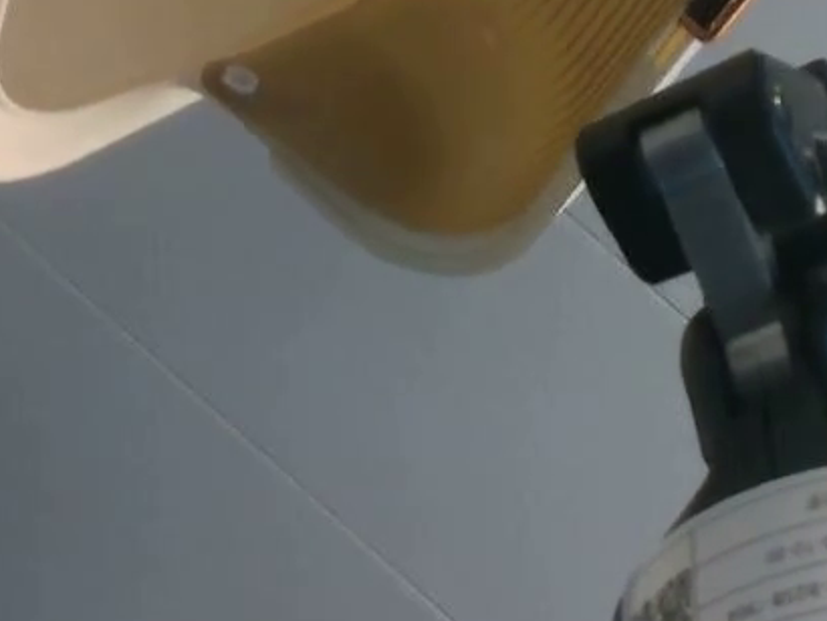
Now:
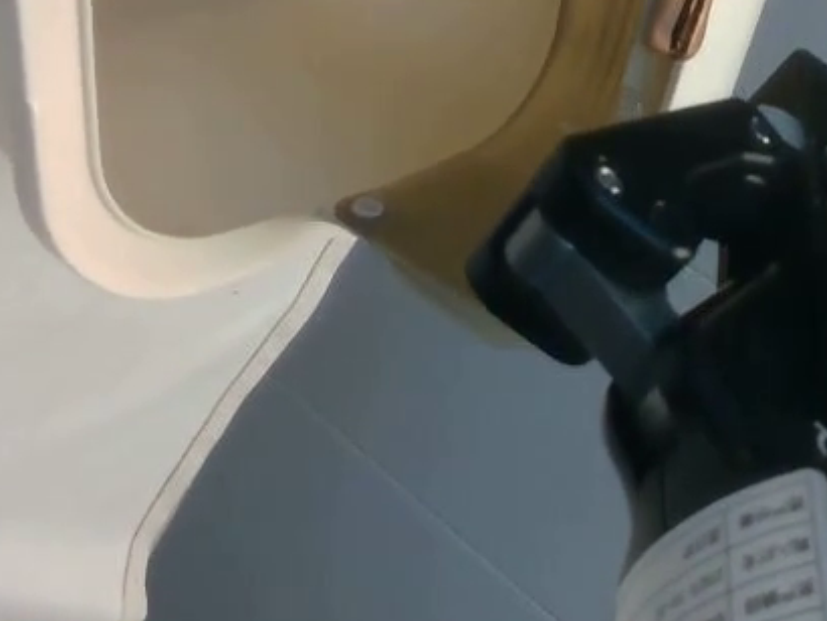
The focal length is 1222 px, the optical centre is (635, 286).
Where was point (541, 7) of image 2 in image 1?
out of view
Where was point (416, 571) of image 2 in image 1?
[60, 354]
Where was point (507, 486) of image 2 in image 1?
[176, 275]
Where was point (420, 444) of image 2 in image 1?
[72, 218]
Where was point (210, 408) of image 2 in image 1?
out of view
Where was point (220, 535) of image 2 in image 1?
out of view
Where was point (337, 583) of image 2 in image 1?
out of view
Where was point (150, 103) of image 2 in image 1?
out of view
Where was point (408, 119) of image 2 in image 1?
out of view
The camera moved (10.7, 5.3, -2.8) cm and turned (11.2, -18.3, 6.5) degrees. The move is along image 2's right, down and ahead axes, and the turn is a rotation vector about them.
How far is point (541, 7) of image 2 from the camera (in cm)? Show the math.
In image 1: out of view, so can't triangulate
Depth by eye ~ 52.1 cm
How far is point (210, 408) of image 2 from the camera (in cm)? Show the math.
In image 1: out of view, so can't triangulate
Depth by eye ~ 72.1 cm
